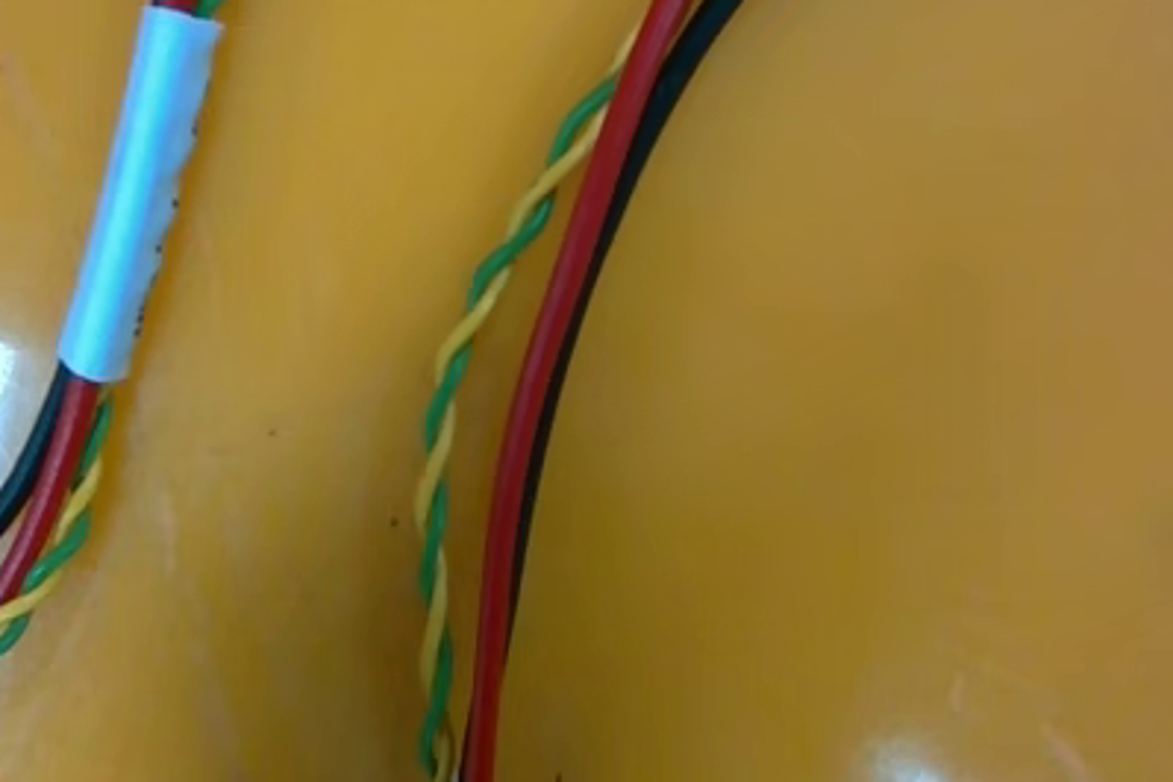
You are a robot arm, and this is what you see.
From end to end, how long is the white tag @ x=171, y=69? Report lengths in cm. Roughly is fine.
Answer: Around 2 centimeters long.
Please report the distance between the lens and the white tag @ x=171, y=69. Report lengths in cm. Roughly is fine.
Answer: Somewhere near 7 centimeters.
